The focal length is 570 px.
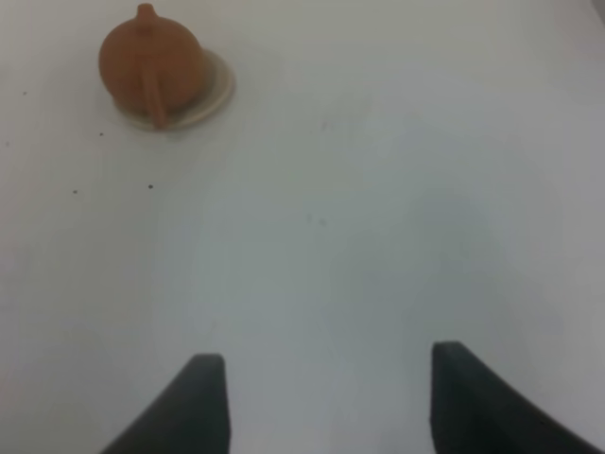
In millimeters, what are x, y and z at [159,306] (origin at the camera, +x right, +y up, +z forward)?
(-98, -53, 397)

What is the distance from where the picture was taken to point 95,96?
0.551m

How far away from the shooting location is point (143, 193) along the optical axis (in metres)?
0.466

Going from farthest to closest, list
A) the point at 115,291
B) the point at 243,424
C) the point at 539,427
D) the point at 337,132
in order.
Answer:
1. the point at 337,132
2. the point at 115,291
3. the point at 243,424
4. the point at 539,427

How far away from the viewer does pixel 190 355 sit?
0.372 metres

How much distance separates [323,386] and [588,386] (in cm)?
15.3

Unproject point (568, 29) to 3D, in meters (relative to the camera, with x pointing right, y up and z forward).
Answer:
(0.251, 0.188, 0.538)

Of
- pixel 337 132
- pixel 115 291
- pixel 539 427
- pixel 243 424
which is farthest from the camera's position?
pixel 337 132

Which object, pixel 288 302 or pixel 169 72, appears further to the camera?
pixel 169 72

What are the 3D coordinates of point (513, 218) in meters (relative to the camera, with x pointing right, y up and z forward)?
(0.153, 0.008, 0.412)

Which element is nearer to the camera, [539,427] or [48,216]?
[539,427]

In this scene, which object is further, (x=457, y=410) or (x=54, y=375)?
(x=54, y=375)

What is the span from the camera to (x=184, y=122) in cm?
50.5

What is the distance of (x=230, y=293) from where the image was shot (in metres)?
0.398

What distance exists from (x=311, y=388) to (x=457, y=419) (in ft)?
0.846

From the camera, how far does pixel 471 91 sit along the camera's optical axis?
1.644 ft

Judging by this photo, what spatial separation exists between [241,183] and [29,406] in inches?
8.53

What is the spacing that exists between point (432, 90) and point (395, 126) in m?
0.056

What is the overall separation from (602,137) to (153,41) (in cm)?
36.3

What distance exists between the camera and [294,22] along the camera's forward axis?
1.945ft

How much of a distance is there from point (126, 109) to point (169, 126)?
0.051 metres

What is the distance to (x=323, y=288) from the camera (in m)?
0.393

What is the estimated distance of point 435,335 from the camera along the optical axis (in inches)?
14.29
